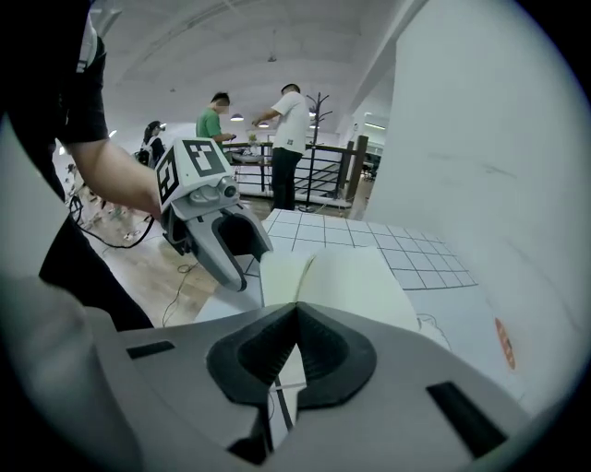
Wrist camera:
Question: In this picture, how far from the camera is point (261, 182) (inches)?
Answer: About 99.4 inches from the camera.

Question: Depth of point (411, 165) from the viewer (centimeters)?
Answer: Looks like 61.0 centimeters.

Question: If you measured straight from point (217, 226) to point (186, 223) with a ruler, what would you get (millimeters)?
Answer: Roughly 36 millimeters.

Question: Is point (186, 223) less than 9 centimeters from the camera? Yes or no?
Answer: No.

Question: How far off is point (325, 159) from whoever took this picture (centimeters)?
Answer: Close to 218.5 centimeters.

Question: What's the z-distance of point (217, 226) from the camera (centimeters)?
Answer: Approximately 15.4 centimeters.

